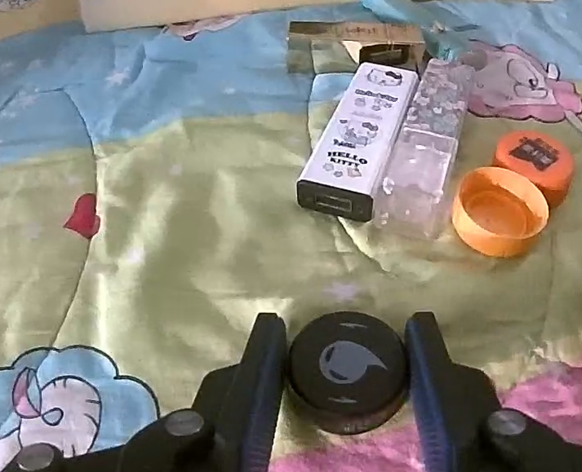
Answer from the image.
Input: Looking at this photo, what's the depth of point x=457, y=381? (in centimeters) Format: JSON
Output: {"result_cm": 9.3}
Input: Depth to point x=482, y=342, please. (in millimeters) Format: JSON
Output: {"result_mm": 127}
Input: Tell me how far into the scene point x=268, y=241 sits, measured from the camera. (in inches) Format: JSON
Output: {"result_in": 6.0}
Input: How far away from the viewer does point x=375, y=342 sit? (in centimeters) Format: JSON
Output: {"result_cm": 11.8}
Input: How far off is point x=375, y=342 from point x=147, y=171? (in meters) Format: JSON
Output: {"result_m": 0.100}
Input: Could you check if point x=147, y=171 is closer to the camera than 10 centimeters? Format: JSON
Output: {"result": false}
